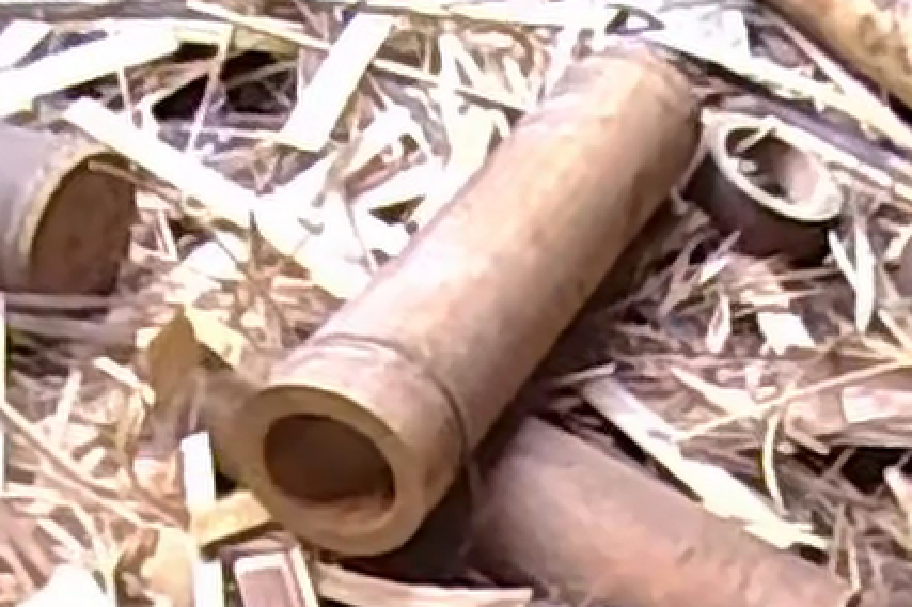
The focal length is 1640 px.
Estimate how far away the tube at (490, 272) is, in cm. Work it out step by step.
Edge pixels: (696, 92), (272, 518)
True span ~ 26.6 cm
Span in the image = sqrt((696 - 272)**2 + (518 - 92)**2) = 601 px
Depth = focal length * true span / span in the image = 1640 * 26.6 / 601 = 72.6 cm
